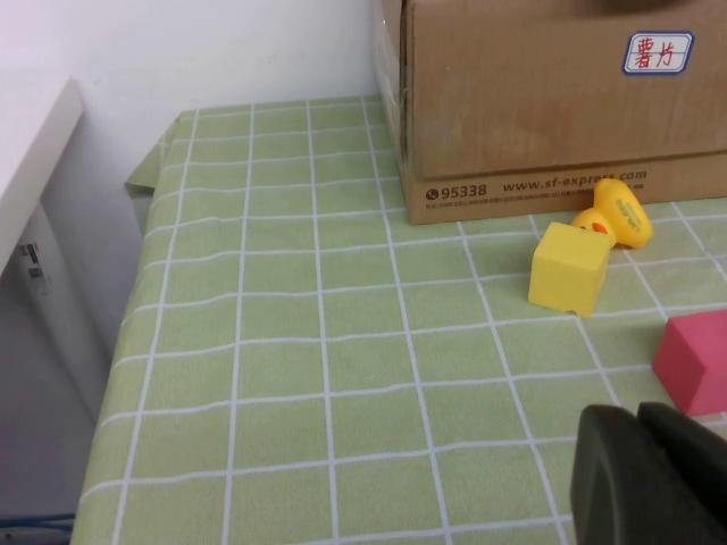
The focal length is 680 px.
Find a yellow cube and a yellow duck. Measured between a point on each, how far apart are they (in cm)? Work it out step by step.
Yellow cube: at (571, 254), depth ≈ 37.4 cm
Yellow duck: at (617, 215), depth ≈ 40.5 cm
Difference across the image ≈ 4.4 cm
Depth difference = 40.5 − 37.4 = 3.1 cm
Total distance = √(difference across the image² + depth difference²) = √(4.4² + 3.1²) = 5.4 cm
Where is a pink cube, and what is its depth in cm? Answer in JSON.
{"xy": [690, 363], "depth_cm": 32.5}
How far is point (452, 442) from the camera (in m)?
0.329
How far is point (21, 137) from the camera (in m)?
0.523
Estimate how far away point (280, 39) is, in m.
0.571
